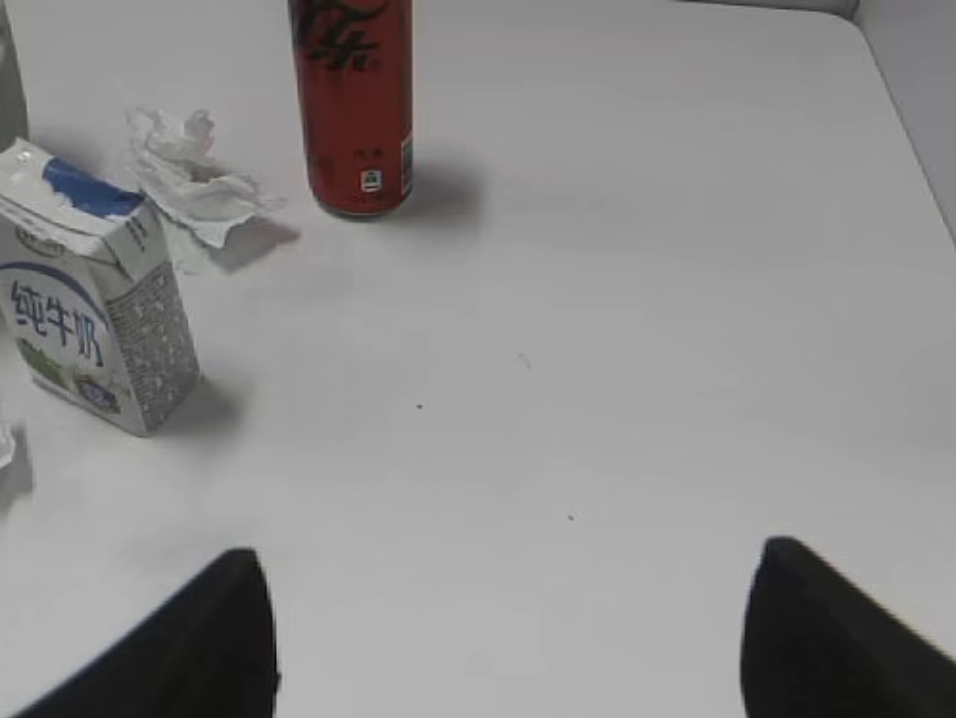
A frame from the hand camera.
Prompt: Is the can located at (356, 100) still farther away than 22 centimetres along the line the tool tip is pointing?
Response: Yes.

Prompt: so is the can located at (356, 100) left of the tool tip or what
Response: Yes.

